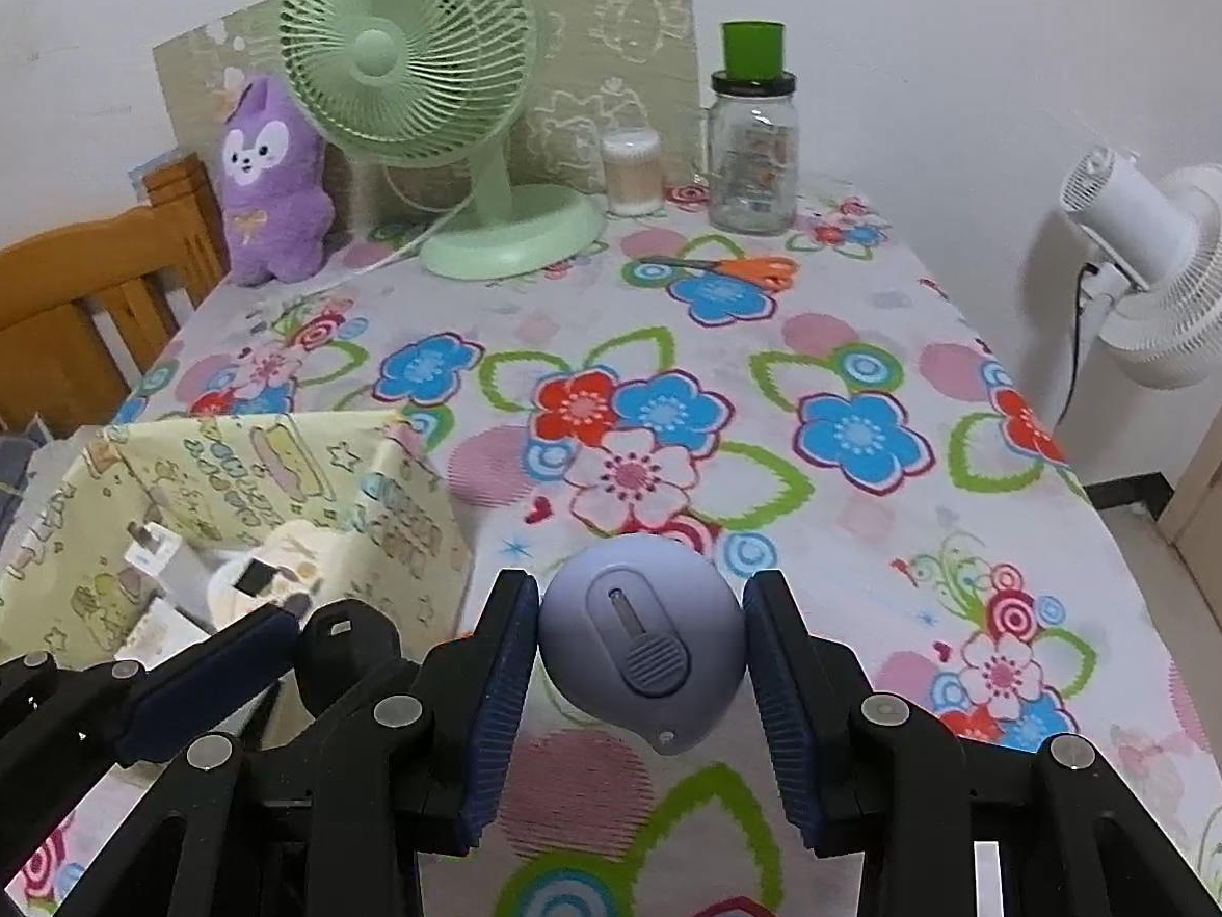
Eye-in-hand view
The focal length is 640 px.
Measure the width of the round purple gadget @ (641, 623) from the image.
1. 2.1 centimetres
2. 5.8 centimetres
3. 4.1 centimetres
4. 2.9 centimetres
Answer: 3.
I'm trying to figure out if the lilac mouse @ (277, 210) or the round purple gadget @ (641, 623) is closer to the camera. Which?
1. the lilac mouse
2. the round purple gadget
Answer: 2.
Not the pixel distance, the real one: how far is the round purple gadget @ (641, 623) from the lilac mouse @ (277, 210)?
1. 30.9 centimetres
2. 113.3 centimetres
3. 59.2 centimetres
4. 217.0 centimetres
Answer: 3.
